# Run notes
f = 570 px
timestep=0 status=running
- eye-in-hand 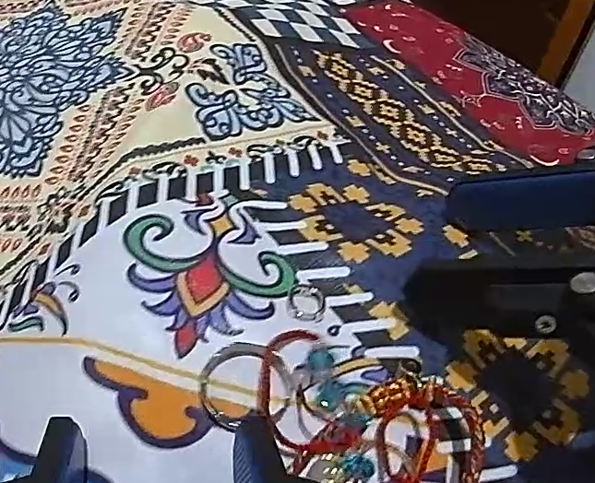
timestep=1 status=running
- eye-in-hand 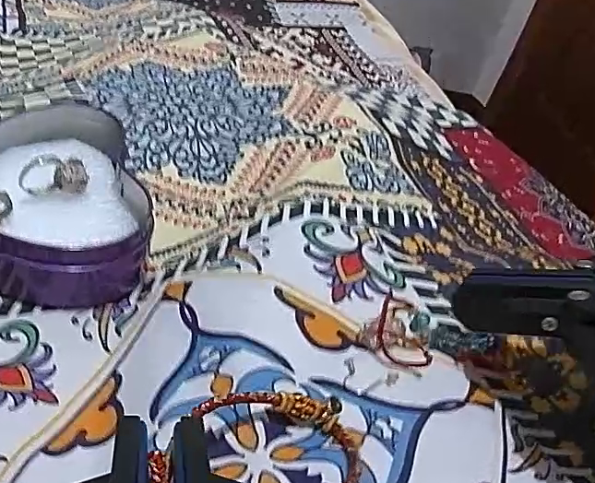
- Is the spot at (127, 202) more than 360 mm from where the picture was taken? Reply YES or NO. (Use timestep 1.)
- NO
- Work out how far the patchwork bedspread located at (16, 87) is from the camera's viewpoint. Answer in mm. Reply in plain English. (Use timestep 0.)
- 223 mm.
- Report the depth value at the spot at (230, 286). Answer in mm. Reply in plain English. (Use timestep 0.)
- About 150 mm.
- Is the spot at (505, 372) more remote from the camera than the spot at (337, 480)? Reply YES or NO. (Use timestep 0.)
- YES
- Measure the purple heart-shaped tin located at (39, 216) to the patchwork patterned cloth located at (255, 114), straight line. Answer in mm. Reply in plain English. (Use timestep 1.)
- Somewhere around 164 mm.
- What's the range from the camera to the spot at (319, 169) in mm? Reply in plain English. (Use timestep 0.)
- 200 mm.
